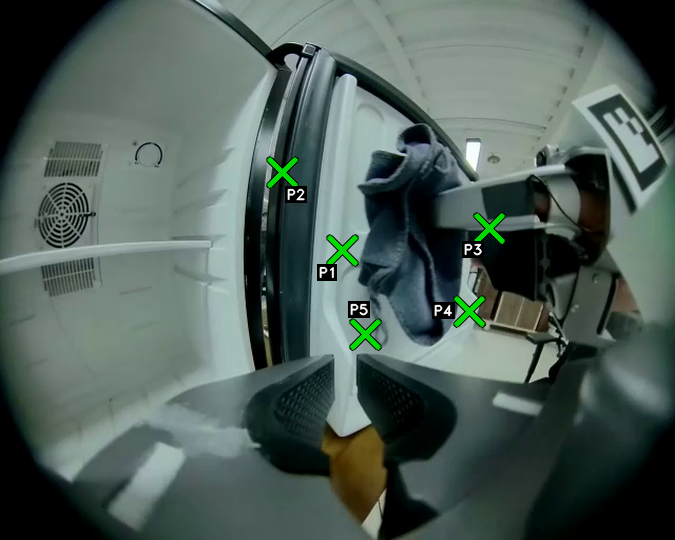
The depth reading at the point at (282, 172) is 10.1 centimetres.
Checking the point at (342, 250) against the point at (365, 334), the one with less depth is the point at (342, 250).
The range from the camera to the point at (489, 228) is 9.1 centimetres.
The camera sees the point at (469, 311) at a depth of 29.2 centimetres.
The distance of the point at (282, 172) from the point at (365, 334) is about 19.0 centimetres.
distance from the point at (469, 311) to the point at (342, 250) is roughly 32.9 centimetres
